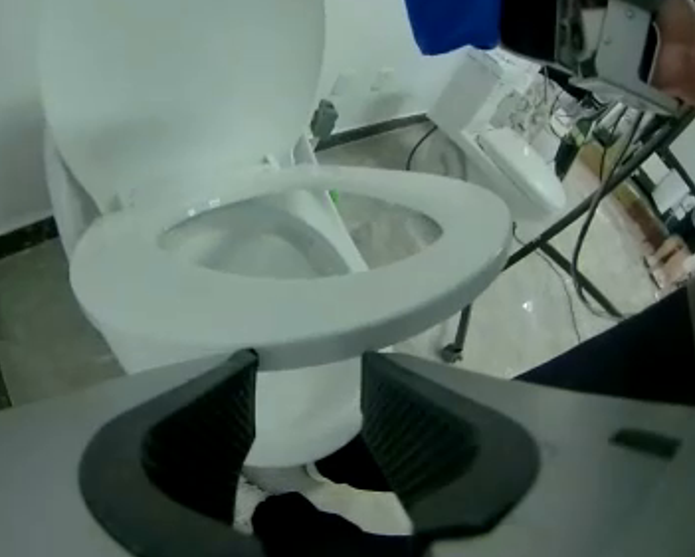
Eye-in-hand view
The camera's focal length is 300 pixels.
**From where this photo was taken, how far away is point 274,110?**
39.1 centimetres

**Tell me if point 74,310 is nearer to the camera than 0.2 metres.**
nope

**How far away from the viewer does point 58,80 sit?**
16.4 centimetres

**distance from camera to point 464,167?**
116.3 centimetres

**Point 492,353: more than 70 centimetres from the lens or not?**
yep

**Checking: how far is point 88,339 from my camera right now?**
55.7 centimetres

